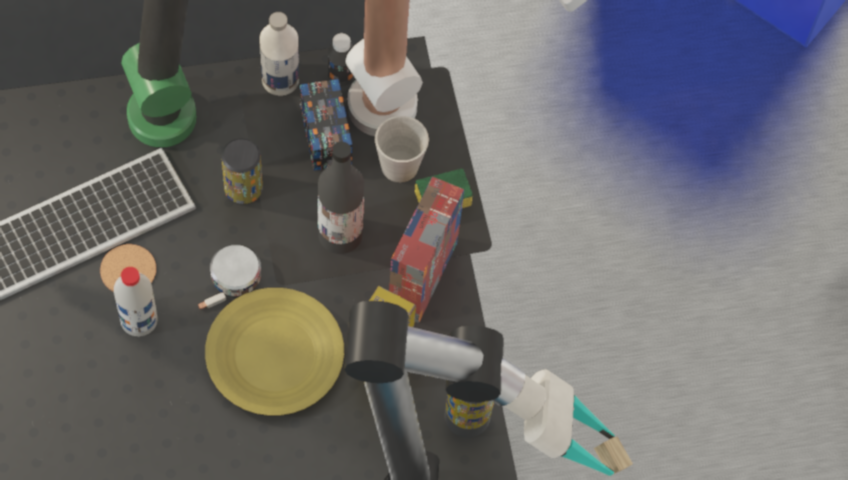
How far does the camera sit from the spot at 261,362? Measure in m. -> 3.28 meters.
Give me the depth of the coaster at 126,259. Measure in m. -> 3.35 meters.
Could you check if the cup at 401,147 is closer to the camera than 8 meters? -> Yes.
The can at 235,270 is how far from the camera? Measure in m. -> 3.32 meters.
depth from camera for the box at 427,244
Measure in m. -> 3.17 meters.
